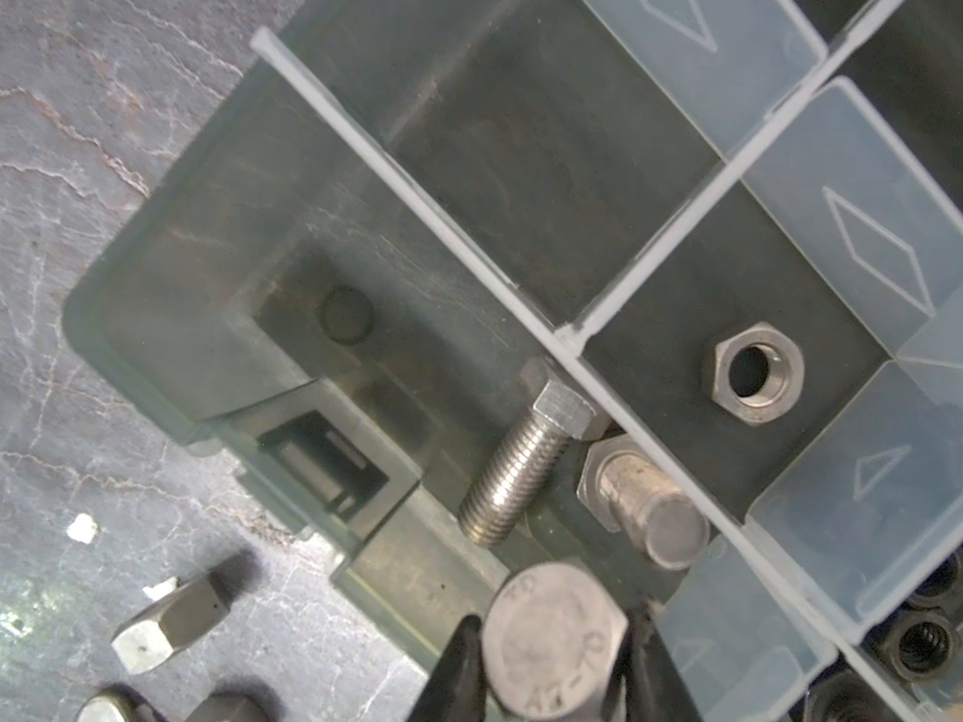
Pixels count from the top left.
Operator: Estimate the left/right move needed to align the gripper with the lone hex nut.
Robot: 0.059 meters to the right.
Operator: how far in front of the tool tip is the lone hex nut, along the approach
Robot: About 0.061 meters.
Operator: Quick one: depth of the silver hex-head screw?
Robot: About 0.078 meters.
